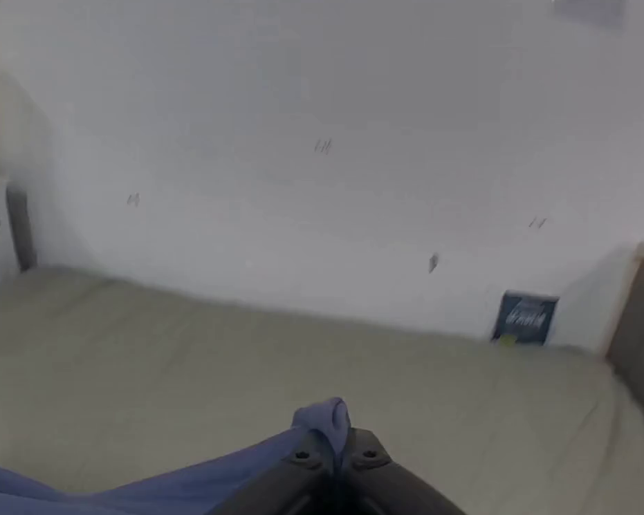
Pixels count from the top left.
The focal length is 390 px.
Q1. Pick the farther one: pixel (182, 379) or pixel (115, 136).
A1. pixel (115, 136)

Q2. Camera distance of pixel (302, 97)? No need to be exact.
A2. ~101 centimeters

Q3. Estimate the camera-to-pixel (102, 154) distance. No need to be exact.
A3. ~122 centimeters

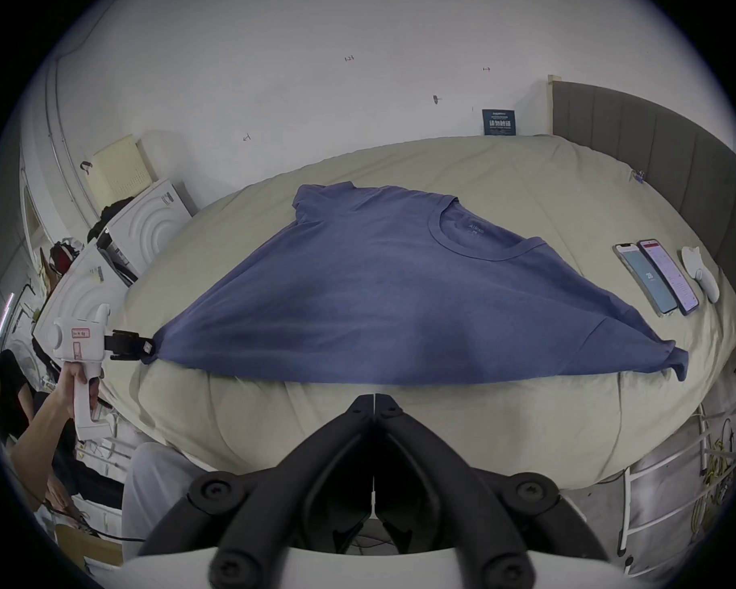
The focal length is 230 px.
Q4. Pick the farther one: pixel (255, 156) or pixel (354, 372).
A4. pixel (255, 156)

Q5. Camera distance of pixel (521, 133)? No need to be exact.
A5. ~80 centimeters

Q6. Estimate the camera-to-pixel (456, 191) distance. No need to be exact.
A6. ~41 centimeters

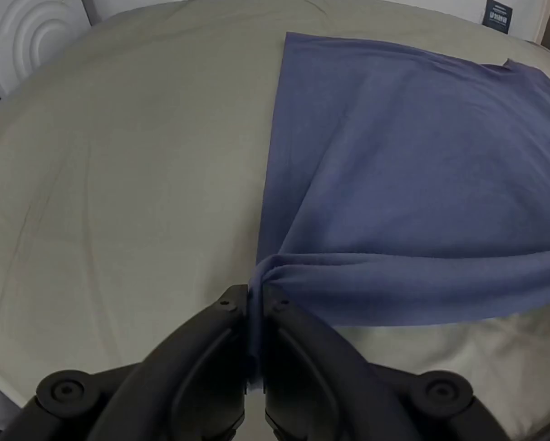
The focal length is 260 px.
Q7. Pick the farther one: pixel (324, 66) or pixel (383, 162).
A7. pixel (324, 66)

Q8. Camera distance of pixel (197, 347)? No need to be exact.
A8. ~7 centimeters

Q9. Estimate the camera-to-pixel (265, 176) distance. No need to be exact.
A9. ~22 centimeters

